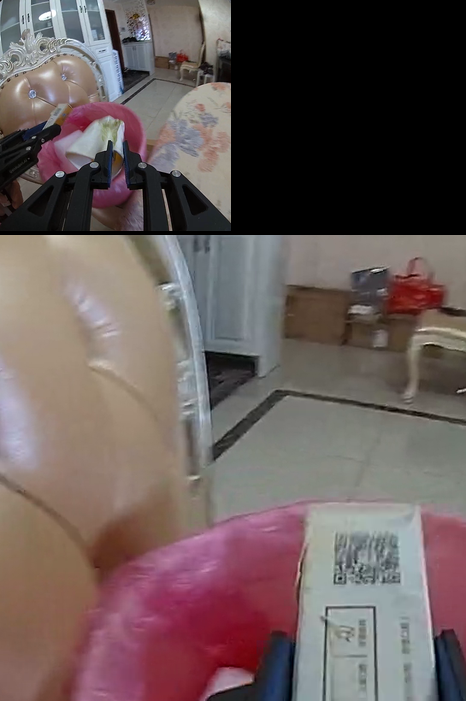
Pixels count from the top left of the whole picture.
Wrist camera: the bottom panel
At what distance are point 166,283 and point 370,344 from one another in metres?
3.617

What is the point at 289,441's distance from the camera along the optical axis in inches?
91.10

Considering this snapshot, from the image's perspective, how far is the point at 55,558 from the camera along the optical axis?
19.3cm

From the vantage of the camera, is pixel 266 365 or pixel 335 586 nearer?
pixel 335 586

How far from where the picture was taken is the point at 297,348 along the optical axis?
3777 millimetres

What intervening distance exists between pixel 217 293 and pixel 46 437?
117.96 inches

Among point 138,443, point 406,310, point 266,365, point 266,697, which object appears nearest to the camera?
point 266,697

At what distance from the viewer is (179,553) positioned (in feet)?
0.749

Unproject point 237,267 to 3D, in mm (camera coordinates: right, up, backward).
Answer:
(-21, 1158, -2914)

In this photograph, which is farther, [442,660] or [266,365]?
[266,365]

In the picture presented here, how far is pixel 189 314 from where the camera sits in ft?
1.494

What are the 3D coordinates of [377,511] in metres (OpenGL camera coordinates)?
(0.038, -0.011, -0.134)

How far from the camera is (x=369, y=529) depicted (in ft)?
0.427

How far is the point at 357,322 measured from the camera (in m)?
3.776

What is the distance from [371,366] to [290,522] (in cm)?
332.3

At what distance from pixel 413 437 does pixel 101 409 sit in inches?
90.63

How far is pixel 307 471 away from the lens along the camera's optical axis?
2.069 meters

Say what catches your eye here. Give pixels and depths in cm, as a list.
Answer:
- pink-lined trash bin [127, 641]: 18.8 cm
- QR code [368, 558]: 12.4 cm
